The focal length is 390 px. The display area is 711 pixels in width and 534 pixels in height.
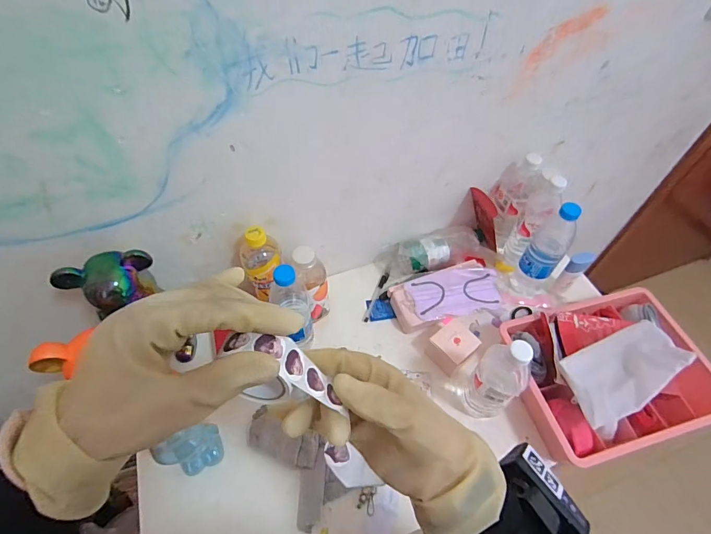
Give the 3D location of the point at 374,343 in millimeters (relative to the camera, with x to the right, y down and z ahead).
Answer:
(36, 144, 736)

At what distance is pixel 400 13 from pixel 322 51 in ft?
0.329

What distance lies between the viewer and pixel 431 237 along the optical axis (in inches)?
30.85

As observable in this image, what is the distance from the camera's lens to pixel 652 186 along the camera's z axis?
1022 millimetres

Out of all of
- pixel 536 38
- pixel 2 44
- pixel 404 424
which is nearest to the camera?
pixel 404 424

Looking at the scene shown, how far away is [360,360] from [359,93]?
36.9 centimetres

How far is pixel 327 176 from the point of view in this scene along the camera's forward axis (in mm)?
609

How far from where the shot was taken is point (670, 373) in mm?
550

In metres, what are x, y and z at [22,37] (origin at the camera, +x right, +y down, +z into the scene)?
(-0.302, -0.207, 0.354)

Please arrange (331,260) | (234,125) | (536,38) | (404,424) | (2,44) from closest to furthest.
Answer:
1. (404,424)
2. (2,44)
3. (234,125)
4. (536,38)
5. (331,260)

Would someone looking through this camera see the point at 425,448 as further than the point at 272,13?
No

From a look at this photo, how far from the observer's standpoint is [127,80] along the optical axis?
0.409 meters

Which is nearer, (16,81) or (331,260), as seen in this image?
(16,81)

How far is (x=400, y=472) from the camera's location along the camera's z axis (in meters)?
0.290

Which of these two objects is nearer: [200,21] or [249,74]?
[200,21]

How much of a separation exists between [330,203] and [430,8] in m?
0.309

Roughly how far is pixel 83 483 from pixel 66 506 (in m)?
0.011

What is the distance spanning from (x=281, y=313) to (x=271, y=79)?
0.337 m

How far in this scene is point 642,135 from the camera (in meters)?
0.833

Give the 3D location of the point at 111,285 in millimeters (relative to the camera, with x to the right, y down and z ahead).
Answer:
(-322, 24, 517)

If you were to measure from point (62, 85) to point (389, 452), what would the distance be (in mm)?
464

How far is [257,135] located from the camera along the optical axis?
509mm

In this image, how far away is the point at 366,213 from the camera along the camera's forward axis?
0.712 m
